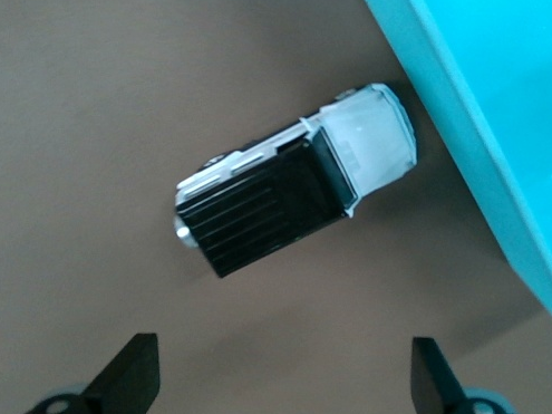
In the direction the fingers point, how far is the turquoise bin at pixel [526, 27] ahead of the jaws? about 8.7 cm
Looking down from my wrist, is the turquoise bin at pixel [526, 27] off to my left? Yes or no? no
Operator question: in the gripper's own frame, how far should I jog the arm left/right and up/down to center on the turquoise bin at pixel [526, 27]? right by 12.7 cm, up by 13.9 cm
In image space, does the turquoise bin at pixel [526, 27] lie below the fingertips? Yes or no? no
